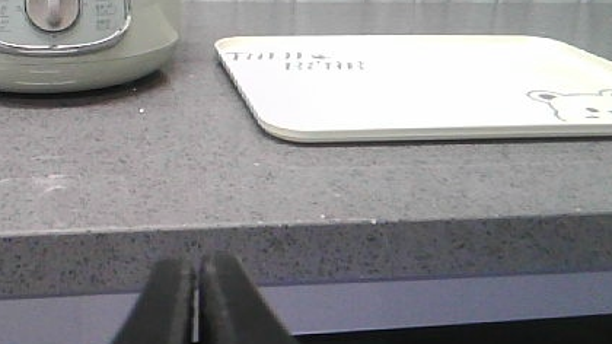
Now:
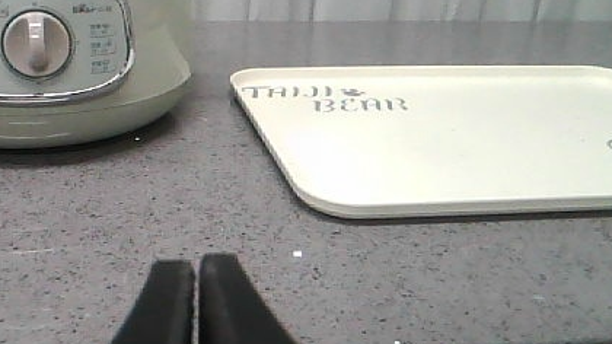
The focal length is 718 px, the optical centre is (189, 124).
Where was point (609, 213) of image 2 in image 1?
[512, 141]
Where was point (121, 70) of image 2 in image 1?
[120, 28]
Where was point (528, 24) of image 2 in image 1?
[491, 5]
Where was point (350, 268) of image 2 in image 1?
[296, 173]
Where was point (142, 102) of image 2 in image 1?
[137, 56]
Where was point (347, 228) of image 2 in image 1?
[298, 148]
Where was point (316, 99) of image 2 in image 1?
[288, 61]
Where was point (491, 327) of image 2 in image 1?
[396, 208]
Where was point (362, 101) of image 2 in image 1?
[326, 63]
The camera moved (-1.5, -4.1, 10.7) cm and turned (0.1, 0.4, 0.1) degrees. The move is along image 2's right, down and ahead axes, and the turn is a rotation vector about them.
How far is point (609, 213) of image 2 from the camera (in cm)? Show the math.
Same point in image 1: (512, 141)
Lens distortion: small
With the camera's turn undone = (512, 141) rotated by (-0.1, -0.4, -0.1) degrees = (506, 142)
Parallax in x = 506 - 609 = -103 px
Pixels from centre = 506 - 189 = 317 px
Depth = (focal length * move right - pixels from centre * move ahead) / parallax = (718 * (-1.5) - 317 * 10.7) / (-103) = (-1077 - 3391.9) / (-103) = -4468.9 / (-103) = 43.4 cm
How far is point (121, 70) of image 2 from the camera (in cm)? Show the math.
Same point in image 1: (120, 28)
Lens distortion: small
With the camera's turn undone = (120, 28) rotated by (-0.1, -0.4, -0.1) degrees = (115, 29)
Parallax in y = 29 - 70 = -41 px
Pixels from centre = 29 - 124 = -95 px
Depth = (focal length * move down - pixels from centre * move ahead) / parallax = (718 * (-4.1) - (-95) * 10.7) / (-41) = (-2943.8 - (-1016.5)) / (-41) = -1927.3 / (-41) = 47.0 cm
